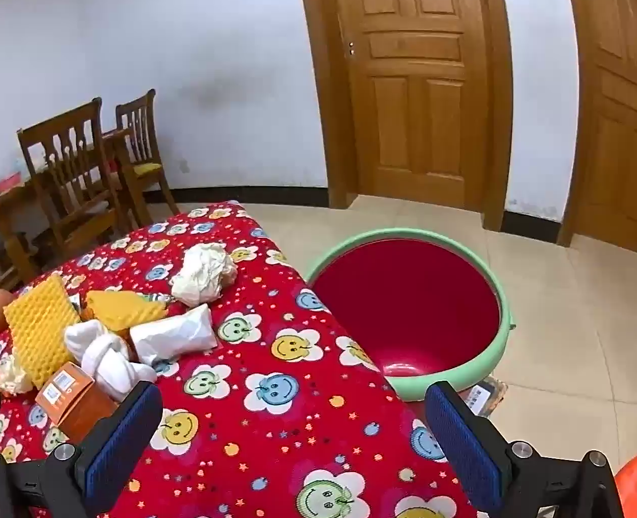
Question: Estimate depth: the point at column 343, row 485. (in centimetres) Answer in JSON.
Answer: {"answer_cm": 13.6}

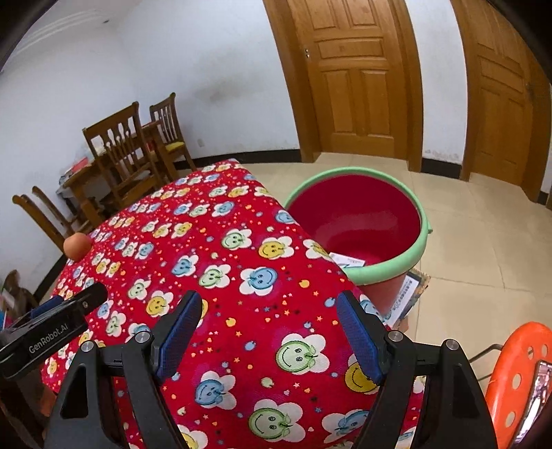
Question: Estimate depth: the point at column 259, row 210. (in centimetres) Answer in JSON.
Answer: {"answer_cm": 29.4}

